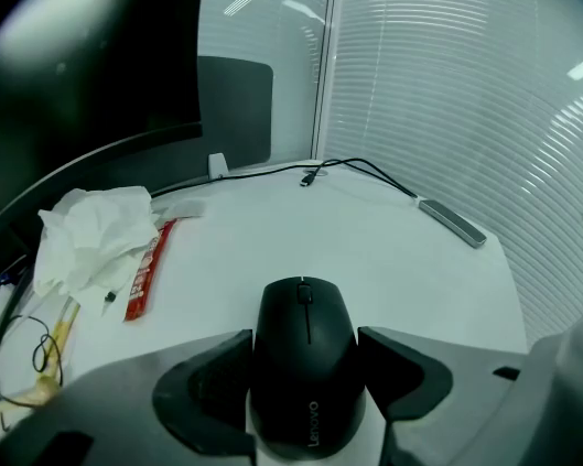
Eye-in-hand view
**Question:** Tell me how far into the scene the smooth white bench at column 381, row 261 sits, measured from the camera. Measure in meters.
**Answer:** 0.175 m or so.

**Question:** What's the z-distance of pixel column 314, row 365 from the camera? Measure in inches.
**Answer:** The depth is 3.0 in.

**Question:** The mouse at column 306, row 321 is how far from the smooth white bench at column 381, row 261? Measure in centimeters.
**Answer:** It's about 12.7 cm.

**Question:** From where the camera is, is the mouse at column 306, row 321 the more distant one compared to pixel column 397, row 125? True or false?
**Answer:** false

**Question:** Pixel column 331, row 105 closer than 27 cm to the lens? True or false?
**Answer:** false

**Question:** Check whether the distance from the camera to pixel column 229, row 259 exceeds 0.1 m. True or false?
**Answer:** true

